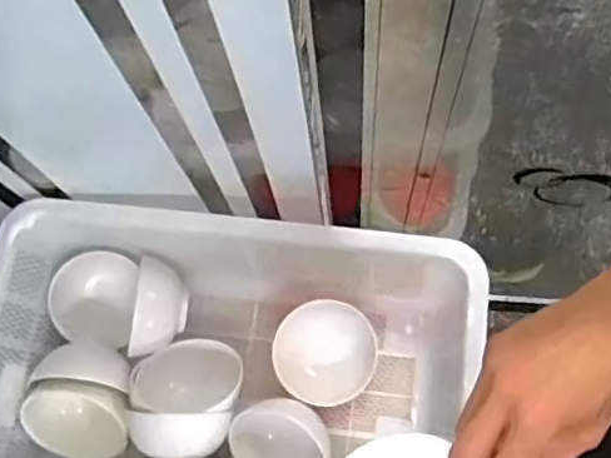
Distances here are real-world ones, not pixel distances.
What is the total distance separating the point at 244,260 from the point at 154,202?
0.126 metres

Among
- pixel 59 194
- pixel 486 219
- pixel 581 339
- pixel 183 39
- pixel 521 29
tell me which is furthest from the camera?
pixel 521 29

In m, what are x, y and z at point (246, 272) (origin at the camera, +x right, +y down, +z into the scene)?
(-0.074, 0.054, 0.872)

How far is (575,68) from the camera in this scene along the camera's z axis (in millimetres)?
1727

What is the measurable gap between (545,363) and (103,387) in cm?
55.4

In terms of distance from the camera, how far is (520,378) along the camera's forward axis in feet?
1.300

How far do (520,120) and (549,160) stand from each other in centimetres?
12.1

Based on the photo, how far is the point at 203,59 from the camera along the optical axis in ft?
1.715

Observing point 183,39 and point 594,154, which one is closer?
point 183,39

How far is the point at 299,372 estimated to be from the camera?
0.838 m

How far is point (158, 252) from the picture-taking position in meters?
0.856

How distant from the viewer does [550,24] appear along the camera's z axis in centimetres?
175.9

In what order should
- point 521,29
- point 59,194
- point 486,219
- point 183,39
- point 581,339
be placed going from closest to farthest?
point 581,339 < point 183,39 < point 59,194 < point 486,219 < point 521,29

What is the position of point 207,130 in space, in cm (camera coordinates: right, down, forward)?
(-9.1, -9.1, 65.0)

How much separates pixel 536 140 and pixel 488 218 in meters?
0.266

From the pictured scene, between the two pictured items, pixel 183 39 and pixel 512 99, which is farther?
pixel 512 99

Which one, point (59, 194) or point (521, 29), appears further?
point (521, 29)

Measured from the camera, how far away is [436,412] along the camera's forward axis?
85.7cm

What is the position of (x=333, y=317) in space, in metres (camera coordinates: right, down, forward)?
(0.034, 0.105, 0.833)

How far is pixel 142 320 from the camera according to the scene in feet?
2.721

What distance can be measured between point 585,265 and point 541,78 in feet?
1.608

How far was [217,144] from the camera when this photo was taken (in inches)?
26.79

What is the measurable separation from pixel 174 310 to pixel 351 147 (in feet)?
0.970
